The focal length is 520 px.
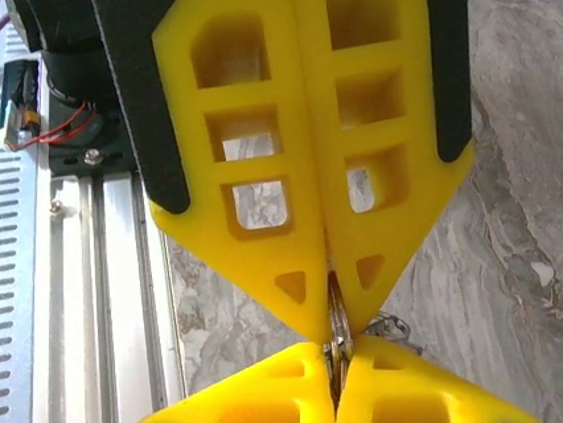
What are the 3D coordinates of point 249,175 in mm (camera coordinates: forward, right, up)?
(77, -5, 5)

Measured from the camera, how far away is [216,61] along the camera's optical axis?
78 mm

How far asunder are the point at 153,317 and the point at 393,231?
317 mm

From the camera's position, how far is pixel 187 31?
0.069 meters

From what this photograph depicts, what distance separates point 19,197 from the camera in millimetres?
418

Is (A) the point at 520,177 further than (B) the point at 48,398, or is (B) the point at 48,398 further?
(A) the point at 520,177

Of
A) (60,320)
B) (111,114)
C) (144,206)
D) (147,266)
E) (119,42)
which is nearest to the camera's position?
(119,42)

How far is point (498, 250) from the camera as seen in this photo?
0.421m

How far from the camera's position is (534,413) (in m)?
0.352

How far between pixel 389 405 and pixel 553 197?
17.69 inches

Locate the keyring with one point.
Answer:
(336, 328)

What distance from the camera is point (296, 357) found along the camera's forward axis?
8.6 centimetres

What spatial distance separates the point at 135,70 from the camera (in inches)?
2.78

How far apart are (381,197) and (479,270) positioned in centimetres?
35.5

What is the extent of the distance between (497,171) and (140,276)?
32.4cm

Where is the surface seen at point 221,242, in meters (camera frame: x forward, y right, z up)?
(0.080, -0.009, -0.005)

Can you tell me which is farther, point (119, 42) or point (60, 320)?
point (60, 320)

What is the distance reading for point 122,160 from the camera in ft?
1.433
